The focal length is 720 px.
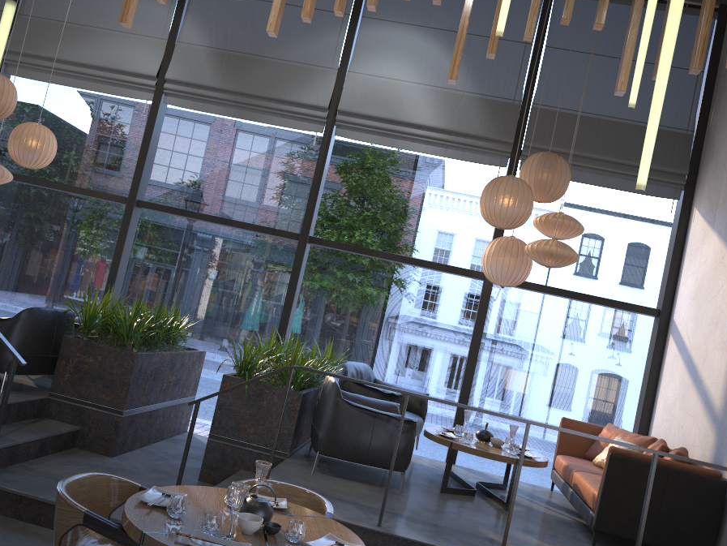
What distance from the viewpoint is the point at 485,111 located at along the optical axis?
25.8 ft

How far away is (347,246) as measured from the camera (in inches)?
312

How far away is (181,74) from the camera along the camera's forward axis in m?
8.24

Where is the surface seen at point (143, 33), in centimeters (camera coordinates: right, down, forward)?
(-260, -282, 839)

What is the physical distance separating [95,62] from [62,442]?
463 centimetres

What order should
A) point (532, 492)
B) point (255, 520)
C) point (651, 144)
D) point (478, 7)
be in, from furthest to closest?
point (478, 7), point (532, 492), point (255, 520), point (651, 144)

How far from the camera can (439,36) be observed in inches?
316

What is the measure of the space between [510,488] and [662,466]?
1.22 m

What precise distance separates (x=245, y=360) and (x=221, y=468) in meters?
0.92

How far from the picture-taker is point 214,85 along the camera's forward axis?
816cm

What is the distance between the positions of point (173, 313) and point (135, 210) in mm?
1617

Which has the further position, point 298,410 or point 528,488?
point 528,488

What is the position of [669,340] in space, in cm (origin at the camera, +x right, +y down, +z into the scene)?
(308, 68, 730)

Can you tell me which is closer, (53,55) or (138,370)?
(138,370)

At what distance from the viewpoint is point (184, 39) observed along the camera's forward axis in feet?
27.3

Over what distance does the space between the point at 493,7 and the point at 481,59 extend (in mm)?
610

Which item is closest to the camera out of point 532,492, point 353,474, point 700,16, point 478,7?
point 700,16

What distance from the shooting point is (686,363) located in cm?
667

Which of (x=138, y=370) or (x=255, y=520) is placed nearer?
(x=255, y=520)

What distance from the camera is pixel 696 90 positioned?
7.66 metres

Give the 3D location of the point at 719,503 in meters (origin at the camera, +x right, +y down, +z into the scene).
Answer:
(2.52, 1.63, 5.15)

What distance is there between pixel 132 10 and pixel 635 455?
5.01m

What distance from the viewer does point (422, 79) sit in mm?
7978
